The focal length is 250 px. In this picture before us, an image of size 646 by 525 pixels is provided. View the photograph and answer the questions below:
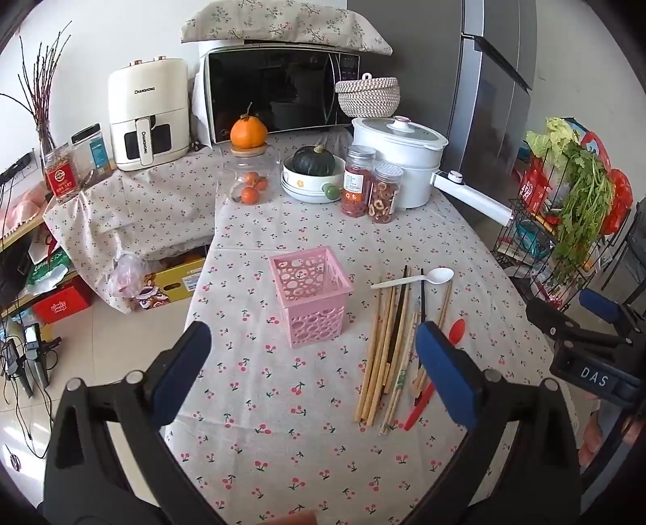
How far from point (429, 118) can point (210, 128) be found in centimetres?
65.0

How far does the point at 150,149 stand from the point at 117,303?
19.04 inches

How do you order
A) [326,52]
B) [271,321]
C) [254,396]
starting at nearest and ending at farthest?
[254,396]
[271,321]
[326,52]

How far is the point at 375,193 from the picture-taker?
1.587 ft

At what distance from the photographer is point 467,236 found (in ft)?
1.632

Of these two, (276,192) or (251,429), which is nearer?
(251,429)

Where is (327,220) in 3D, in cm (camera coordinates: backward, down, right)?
(-51.6, -7.1, 3.3)

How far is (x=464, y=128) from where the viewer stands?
22.02 inches

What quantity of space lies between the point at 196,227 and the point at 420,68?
2.830ft

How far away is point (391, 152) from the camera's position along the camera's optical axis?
45.9cm

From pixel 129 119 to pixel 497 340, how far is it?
2.903 feet

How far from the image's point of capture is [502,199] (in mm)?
1173

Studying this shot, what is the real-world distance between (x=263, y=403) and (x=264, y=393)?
0.045ft

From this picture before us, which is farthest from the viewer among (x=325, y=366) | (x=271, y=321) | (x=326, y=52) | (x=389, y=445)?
(x=326, y=52)

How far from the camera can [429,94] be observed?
60.2 centimetres

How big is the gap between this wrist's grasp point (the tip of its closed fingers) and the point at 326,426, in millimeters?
183

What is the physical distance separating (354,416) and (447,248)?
0.380 m

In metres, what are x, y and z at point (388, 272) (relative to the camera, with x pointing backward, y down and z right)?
(-0.414, 0.031, 0.132)

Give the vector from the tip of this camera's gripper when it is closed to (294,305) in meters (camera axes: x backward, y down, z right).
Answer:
(-0.106, 0.015, -0.016)

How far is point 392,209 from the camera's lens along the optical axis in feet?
1.623

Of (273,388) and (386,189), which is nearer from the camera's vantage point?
(273,388)

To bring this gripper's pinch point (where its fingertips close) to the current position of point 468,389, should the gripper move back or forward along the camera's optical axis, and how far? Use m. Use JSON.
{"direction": "back", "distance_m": 0.070}

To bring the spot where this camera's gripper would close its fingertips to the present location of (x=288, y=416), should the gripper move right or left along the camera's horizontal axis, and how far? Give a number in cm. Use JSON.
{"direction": "left", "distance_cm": 2.6}

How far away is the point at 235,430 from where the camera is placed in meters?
0.214

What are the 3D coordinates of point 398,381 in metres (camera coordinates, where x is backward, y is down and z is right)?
(-0.262, 0.156, 0.106)

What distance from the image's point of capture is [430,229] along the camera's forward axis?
0.510 m

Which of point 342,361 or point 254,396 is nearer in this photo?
point 254,396
